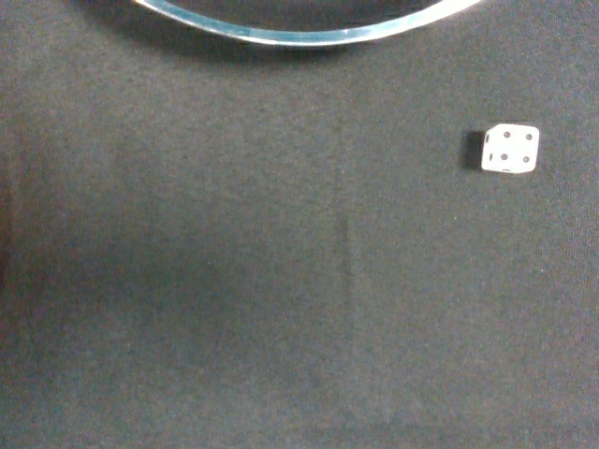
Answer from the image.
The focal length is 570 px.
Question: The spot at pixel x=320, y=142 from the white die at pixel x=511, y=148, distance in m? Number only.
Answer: 0.076

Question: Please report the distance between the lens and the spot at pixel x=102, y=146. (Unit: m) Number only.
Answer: 0.235

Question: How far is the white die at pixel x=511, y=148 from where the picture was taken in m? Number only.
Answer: 0.228

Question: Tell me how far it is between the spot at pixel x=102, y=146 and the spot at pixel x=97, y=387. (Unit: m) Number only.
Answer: 0.099

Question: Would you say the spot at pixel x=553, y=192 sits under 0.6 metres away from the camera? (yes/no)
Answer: yes

